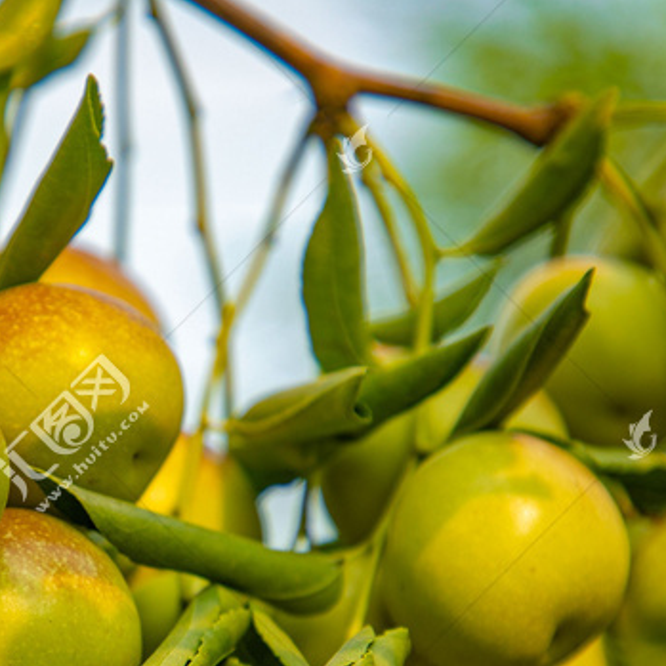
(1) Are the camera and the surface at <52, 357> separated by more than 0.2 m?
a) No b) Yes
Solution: b
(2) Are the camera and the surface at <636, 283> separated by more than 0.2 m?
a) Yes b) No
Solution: a
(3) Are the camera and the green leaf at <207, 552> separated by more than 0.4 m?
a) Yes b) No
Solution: b
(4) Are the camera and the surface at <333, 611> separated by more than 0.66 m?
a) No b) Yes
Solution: a
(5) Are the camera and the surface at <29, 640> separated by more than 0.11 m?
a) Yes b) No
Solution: a
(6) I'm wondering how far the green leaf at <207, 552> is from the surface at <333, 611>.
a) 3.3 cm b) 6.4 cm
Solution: a
